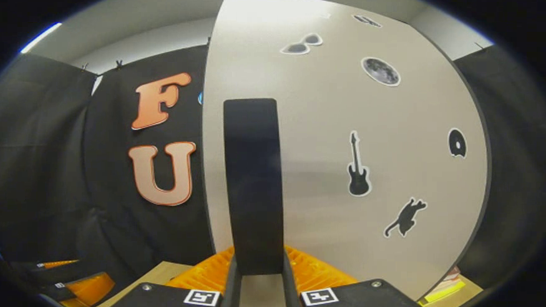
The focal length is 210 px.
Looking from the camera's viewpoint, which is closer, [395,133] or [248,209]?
[248,209]

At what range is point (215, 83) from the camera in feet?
0.512

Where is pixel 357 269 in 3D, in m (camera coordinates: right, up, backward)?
(0.080, -0.116, -0.139)

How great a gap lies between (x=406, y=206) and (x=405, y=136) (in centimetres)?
7.5

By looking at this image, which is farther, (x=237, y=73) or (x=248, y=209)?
(x=237, y=73)

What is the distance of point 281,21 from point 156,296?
279mm

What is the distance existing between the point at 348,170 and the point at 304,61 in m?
0.118

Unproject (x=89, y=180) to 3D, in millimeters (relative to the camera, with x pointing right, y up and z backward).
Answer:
(-716, -98, -522)

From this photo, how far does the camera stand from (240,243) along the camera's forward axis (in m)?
0.105

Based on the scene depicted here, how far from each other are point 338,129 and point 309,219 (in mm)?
85

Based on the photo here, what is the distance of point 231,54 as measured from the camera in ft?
0.537

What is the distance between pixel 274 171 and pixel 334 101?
3.82 inches

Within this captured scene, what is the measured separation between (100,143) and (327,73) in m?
0.802

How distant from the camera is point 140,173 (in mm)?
555

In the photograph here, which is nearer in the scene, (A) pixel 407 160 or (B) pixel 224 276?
(B) pixel 224 276

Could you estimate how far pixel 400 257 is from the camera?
0.466 ft

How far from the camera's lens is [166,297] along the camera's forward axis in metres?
0.052

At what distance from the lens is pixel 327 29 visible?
7.08 inches

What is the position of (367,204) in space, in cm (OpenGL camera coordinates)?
(8.1, -4.7, -14.8)

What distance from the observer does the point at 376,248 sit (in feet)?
0.469

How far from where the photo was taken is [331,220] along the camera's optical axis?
145mm
